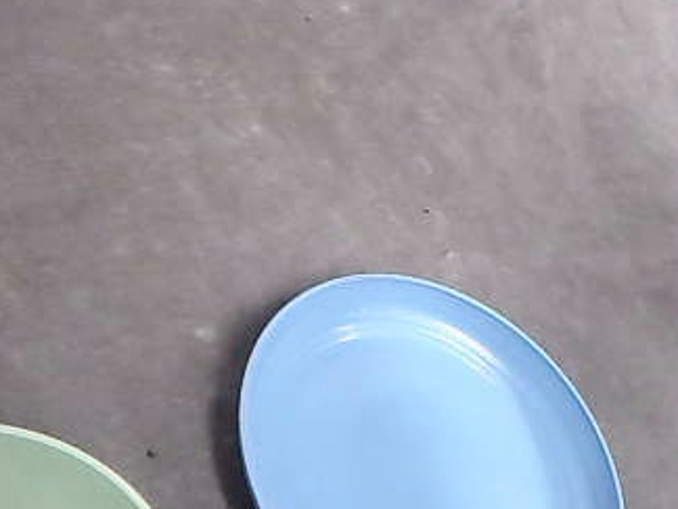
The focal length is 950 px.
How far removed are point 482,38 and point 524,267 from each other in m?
0.221

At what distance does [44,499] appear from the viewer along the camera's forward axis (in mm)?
333

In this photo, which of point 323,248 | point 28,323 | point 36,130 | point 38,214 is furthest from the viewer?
point 323,248

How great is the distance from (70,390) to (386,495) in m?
0.146

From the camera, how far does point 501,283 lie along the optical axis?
56.1 centimetres

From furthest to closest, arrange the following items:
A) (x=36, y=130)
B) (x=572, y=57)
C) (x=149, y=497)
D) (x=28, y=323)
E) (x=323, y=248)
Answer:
(x=572, y=57), (x=323, y=248), (x=36, y=130), (x=28, y=323), (x=149, y=497)

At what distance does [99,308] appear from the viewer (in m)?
0.426

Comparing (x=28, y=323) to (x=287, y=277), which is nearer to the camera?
(x=28, y=323)

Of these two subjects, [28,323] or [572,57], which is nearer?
[28,323]

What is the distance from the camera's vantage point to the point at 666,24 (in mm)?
892

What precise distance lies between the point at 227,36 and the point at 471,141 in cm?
17.2

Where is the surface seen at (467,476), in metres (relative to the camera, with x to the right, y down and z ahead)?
(0.062, 0.107, 0.450)

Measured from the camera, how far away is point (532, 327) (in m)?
0.550

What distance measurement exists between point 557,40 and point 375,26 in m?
0.185

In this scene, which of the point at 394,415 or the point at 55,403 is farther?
the point at 394,415

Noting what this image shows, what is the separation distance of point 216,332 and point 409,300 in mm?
104

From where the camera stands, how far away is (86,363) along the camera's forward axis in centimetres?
40.6

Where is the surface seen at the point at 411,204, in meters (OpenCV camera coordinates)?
(0.043, -0.030, 0.569)

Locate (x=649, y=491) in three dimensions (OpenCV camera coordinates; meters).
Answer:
(0.171, 0.130, 0.509)

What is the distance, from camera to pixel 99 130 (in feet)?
1.620

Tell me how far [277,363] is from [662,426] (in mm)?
252

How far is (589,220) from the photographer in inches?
25.28

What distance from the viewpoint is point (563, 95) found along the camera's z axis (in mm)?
729
